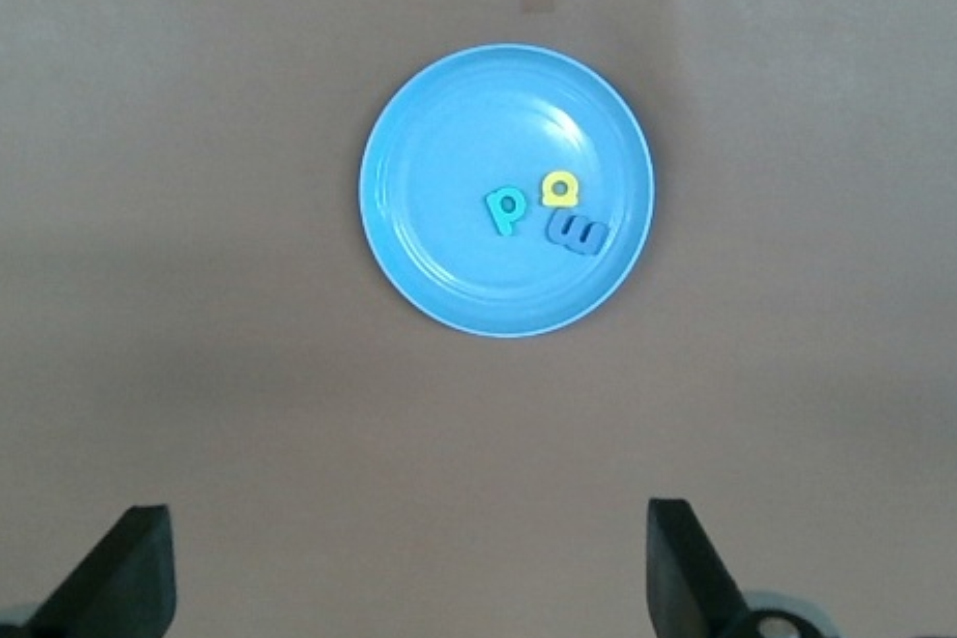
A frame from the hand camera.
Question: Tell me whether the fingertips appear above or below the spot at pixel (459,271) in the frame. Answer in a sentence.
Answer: The fingertips appear below the spot at pixel (459,271) in the frame.

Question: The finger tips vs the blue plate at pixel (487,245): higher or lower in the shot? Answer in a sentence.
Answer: In the shot, the finger tips appear lower than the blue plate at pixel (487,245).

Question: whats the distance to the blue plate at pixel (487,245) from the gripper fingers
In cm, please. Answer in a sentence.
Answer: The fingertips are 40.3 cm from the blue plate.

